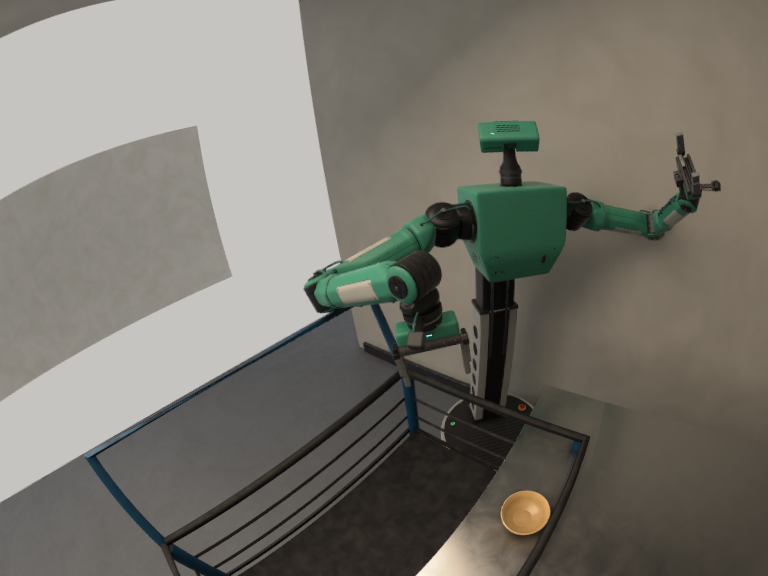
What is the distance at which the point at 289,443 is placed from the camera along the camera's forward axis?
1773 millimetres

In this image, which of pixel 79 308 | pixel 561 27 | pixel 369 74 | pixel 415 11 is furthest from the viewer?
pixel 79 308

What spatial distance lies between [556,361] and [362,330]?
1.673 metres

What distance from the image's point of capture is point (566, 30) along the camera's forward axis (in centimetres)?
72.0

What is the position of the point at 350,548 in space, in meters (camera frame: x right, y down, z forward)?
(-0.099, 0.770, 0.626)

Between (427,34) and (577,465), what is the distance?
6.114 ft

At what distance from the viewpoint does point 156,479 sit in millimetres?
1380

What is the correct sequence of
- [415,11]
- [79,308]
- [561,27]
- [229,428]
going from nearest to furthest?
[561,27] → [415,11] → [229,428] → [79,308]

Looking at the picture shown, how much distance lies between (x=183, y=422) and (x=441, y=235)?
2.577 meters

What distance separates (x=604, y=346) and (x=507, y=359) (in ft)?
1.800

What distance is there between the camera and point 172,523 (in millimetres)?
1085

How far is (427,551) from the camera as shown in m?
0.594

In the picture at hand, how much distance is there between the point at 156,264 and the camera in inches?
172.72

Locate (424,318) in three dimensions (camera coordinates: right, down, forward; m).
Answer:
(0.065, 0.049, 0.470)

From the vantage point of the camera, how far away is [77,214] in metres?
3.002

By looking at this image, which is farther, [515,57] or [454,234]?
[515,57]

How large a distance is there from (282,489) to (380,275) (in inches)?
65.81

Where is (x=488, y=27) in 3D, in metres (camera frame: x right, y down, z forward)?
(0.487, -1.214, 0.929)

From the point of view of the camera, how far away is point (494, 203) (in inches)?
30.60

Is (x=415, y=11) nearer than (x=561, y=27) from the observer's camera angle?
No

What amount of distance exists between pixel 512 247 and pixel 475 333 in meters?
0.555

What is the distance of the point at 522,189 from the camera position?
2.503 ft

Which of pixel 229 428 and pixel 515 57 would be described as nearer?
pixel 515 57
